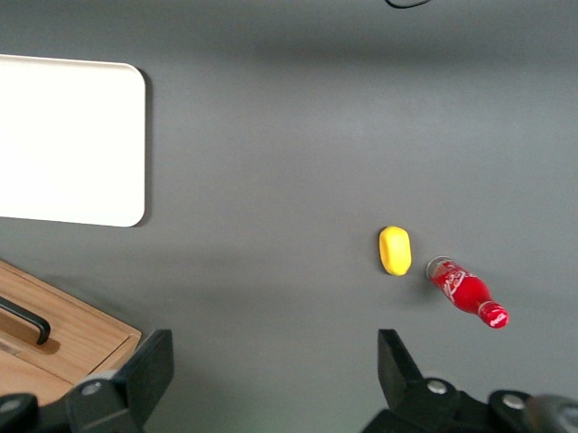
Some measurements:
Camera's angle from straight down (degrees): 9°
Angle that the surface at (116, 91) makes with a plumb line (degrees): 89°
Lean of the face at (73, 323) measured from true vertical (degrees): 7°
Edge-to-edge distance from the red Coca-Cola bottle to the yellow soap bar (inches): 1.6 inches
